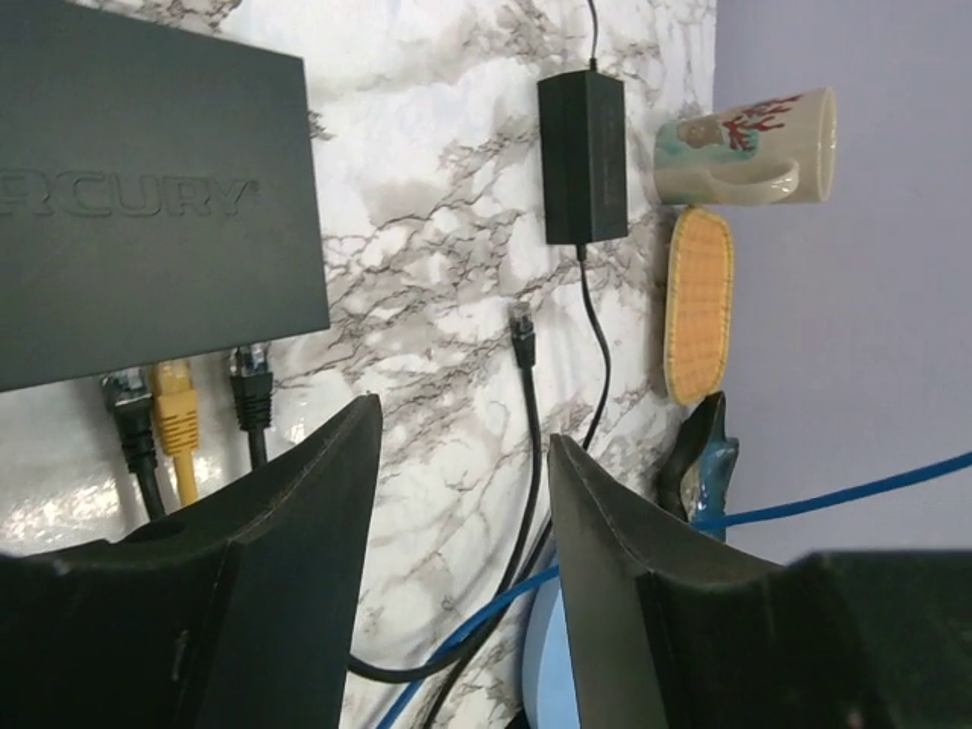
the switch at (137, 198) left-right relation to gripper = Left.
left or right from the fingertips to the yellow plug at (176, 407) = Left.
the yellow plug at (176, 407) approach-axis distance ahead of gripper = 0.034 m.
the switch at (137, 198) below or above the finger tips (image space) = Above.
